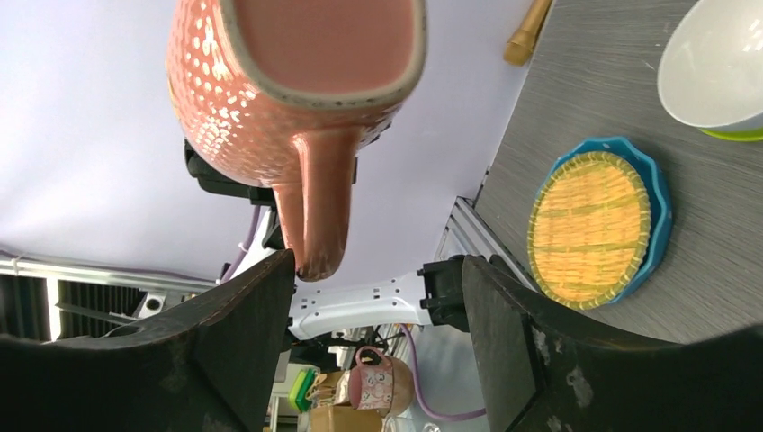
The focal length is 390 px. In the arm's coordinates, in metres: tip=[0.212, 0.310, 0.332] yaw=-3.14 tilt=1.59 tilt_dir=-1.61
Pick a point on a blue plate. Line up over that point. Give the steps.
Blue plate: pixel (615, 144)
Going straight down, the gripper lands: right of the picture
Error right in the picture ≈ -0.048 m
Error up in the picture ≈ 0.252 m
Picture right, in the arm's axes = (cos(yaw), sin(yaw)) = (cos(-3.14), sin(-3.14)) = (-1.000, -0.002)
Picture up, in the arm's axes = (-sin(yaw), cos(yaw)) = (0.002, -1.000)
Move = error right × picture right + error up × picture up = -0.048 × (-1.000, -0.002) + 0.252 × (0.002, -1.000) = (0.049, -0.252) m
New position = tip + move = (0.212, 0.310) + (0.049, -0.252) = (0.261, 0.058) m
Length of the move = √(0.049² + (-0.252)²) = 0.257 m
Lined up before moving (within 0.02 m)? 0.257 ≥ 0.02, so no
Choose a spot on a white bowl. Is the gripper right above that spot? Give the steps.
White bowl: pixel (711, 63)
Going straight down, the gripper lands: right of the picture
Error right in the picture ≈ 0.064 m, after correcting for the viewing angle (in raw pixels, the point is left of the landing spot)
Error up in the picture ≈ 0.191 m
Picture right, in the arm's axes = (cos(yaw), sin(yaw)) = (cos(-3.14), sin(-3.14)) = (-1.000, -0.002)
Picture up, in the arm's axes = (-sin(yaw), cos(yaw)) = (0.002, -1.000)
Move = error right × picture right + error up × picture up = 0.064 × (-1.000, -0.002) + 0.191 × (0.002, -1.000) = (-0.064, -0.191) m
New position = tip + move = (0.212, 0.310) + (-0.064, -0.191) = (0.148, 0.119) m
Length of the move = √((-0.064)² + (-0.191)²) = 0.201 m
Lined up (within 0.02 m)? 0.201 ≥ 0.02, so no
